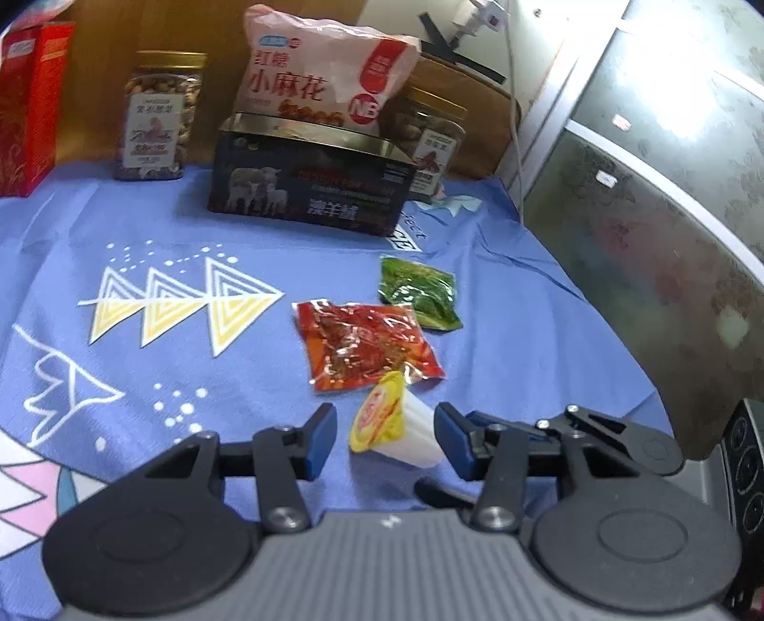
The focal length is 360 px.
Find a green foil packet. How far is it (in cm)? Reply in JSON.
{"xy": [420, 292], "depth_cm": 29.8}
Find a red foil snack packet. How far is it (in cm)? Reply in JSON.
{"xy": [366, 344], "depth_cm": 22.5}
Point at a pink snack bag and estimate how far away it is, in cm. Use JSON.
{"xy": [325, 72], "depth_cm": 34.5}
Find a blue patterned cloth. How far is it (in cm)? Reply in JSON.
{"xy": [158, 230], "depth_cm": 24.5}
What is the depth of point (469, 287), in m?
0.34
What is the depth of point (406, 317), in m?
0.27
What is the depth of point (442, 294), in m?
0.30
